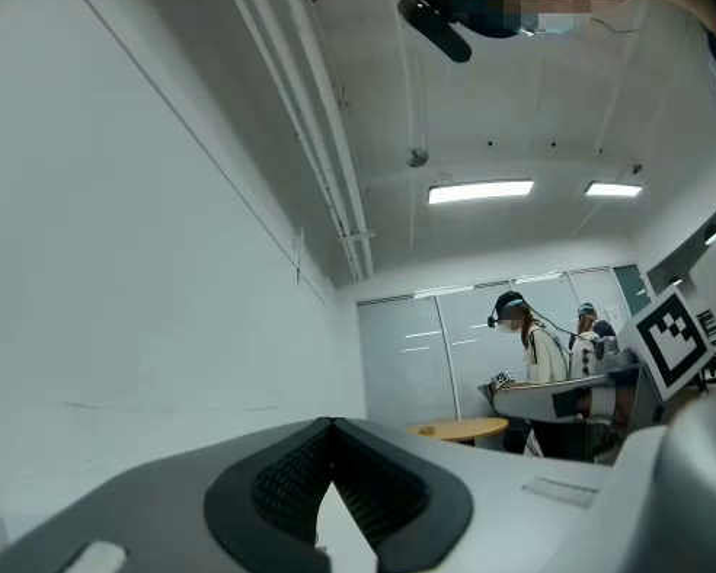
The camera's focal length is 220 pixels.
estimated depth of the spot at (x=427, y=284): 287 centimeters
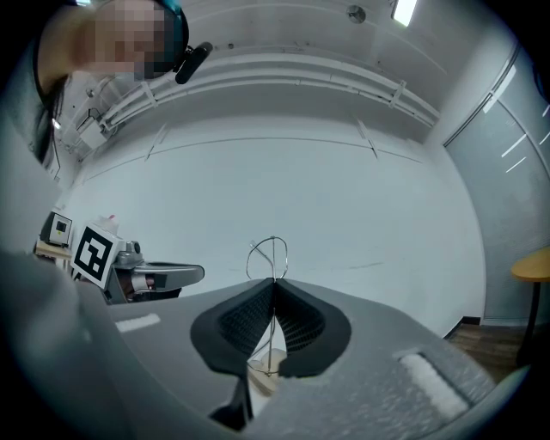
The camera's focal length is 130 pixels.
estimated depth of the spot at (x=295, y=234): 78 centimeters
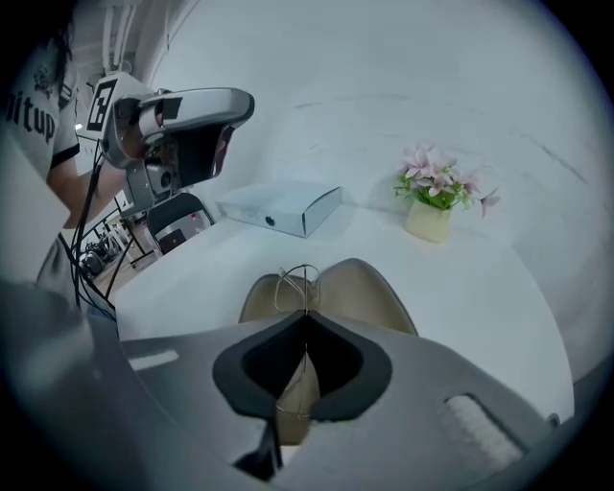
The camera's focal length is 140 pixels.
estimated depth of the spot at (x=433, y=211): 25 centimeters
